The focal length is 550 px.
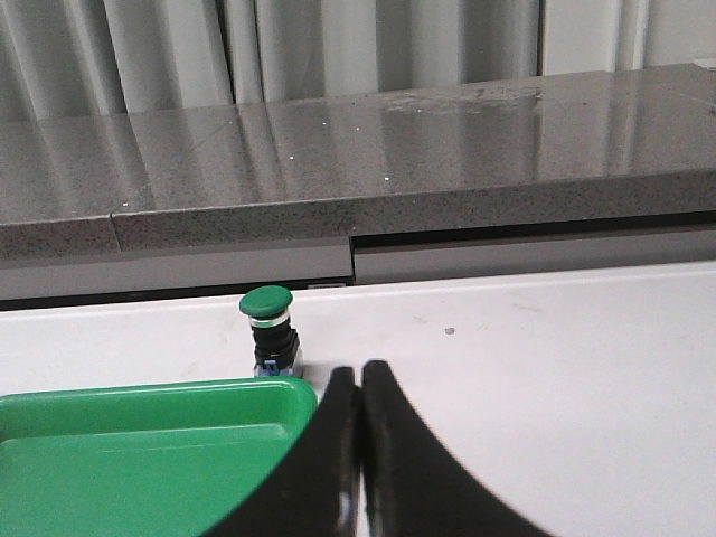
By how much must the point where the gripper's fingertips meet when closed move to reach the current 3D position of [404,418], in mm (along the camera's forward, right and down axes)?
(-28, 6, -5)

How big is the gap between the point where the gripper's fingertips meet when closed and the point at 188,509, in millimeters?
268

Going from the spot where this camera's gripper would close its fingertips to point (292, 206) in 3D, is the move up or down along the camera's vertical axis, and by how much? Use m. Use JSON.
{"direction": "up", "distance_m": 0.080}

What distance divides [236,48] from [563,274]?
83.9 centimetres

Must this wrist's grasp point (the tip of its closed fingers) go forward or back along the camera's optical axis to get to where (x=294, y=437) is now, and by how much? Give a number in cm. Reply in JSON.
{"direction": "forward", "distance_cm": 26.0}

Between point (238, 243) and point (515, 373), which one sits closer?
point (515, 373)

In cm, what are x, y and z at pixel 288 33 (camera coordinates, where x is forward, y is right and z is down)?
(108.9, -14.7, -44.2)

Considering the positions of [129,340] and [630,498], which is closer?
[630,498]

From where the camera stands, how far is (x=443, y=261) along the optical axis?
0.558 m

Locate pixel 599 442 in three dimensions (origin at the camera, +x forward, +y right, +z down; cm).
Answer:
(34.6, 14.8, 11.6)

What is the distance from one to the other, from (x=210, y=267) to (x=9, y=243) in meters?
0.196

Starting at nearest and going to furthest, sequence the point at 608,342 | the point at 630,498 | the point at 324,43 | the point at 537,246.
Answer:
the point at 630,498
the point at 608,342
the point at 537,246
the point at 324,43

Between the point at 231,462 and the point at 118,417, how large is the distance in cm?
10.1

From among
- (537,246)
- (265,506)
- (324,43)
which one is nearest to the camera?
(265,506)

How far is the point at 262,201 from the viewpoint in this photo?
531 mm

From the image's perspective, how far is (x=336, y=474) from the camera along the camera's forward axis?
0.074 metres

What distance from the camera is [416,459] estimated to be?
0.255 ft

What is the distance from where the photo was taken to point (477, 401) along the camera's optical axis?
1.285ft

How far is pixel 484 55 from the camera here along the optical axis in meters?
1.092

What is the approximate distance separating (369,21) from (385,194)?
2.225 feet

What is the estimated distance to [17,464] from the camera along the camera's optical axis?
38.3cm

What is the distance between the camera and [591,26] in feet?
3.378

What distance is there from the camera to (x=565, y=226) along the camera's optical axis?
53.9 cm

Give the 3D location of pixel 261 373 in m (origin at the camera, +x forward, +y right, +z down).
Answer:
(0.414, -0.076, 0.088)

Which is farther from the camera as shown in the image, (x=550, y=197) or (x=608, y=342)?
(x=550, y=197)

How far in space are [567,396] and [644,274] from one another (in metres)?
0.207

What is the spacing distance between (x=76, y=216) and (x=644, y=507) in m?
0.528
